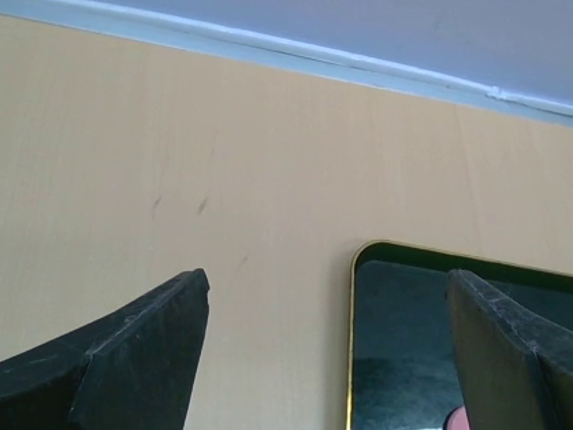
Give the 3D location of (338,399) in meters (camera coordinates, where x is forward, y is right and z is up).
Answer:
(0.380, 0.038, -0.132)

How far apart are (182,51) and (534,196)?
0.364 meters

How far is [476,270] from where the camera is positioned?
0.448 meters

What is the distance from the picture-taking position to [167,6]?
0.503 meters

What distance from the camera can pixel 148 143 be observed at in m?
0.441

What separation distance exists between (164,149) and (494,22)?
0.333 metres

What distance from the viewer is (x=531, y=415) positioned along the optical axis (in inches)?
3.17

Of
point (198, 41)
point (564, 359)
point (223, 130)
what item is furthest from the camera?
point (198, 41)

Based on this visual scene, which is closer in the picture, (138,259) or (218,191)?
(138,259)

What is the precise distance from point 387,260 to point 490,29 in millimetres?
261

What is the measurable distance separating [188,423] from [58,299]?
0.119 metres

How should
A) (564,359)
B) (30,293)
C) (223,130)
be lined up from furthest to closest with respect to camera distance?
1. (223,130)
2. (30,293)
3. (564,359)

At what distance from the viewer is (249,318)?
0.393 m

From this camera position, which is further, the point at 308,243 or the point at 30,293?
the point at 308,243

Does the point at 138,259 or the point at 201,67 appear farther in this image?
the point at 201,67

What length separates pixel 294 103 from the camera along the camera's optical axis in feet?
1.623

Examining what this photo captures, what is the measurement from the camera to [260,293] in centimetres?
40.3

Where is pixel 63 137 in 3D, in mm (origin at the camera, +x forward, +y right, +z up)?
(426, -168, 58)

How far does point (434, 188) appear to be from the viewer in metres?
0.488

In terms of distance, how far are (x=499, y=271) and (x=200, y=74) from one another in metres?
0.316

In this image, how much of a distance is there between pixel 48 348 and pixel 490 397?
0.084m

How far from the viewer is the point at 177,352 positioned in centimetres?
12.7

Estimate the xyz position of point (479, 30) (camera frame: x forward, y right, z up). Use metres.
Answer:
(0.513, 0.191, 0.183)
